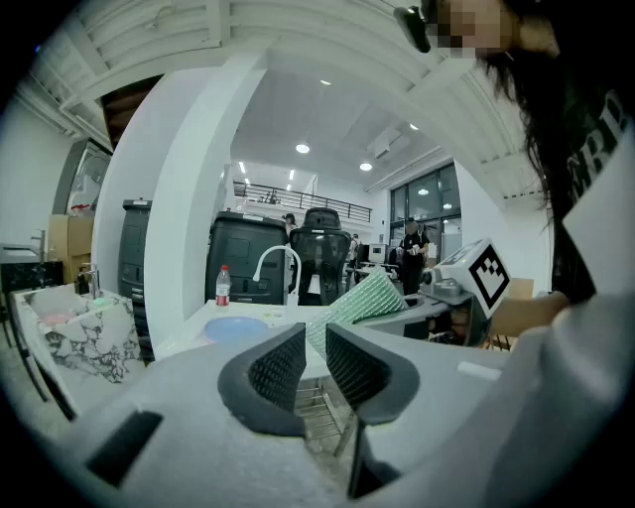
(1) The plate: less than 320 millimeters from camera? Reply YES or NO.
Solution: NO
